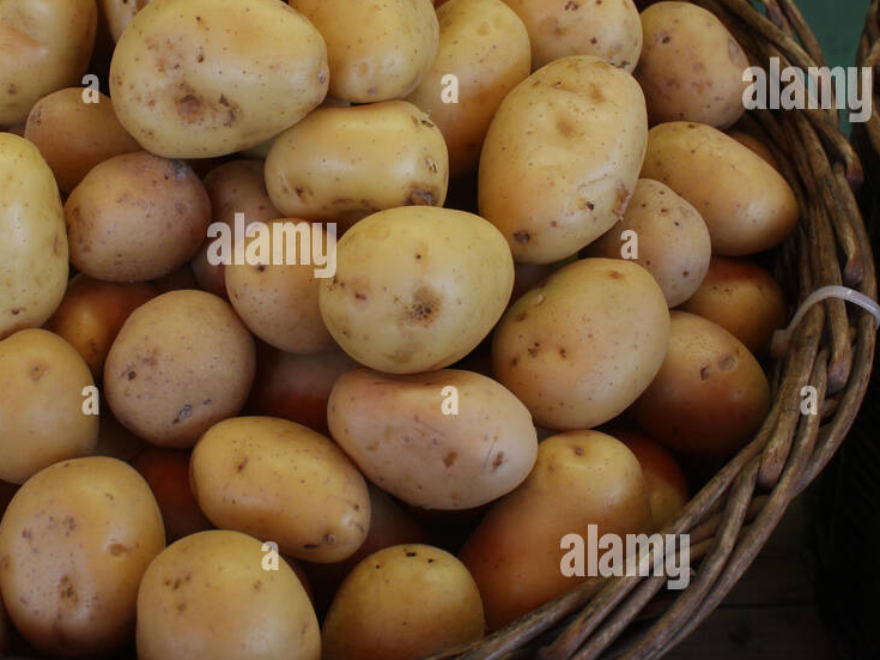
**Question:** Need depth of the potato located at column 216, row 71 from the camera. Give it in mm. No need to be exact. Return JSON.
**Answer:** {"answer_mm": 566}

**Question:** The pile of potato located at column 127, row 320 — depth in mm? No need to be exact. Return JSON.
**Answer:** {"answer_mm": 617}

**Question:** Which is nearest the camera out of the spot at column 374, row 601 and the spot at column 605, row 23? Return JSON.
**Answer:** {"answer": "spot at column 374, row 601"}

**Question:** I want to know how far the spot at column 356, row 265 is from the camera. Give it in mm. No need to be exact. Return JSON.
**Answer:** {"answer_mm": 550}

**Question:** From this vantage point, how far off is the spot at column 578, row 176 in mm? No need to be exact. Return JSON.
**Answer:** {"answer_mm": 588}

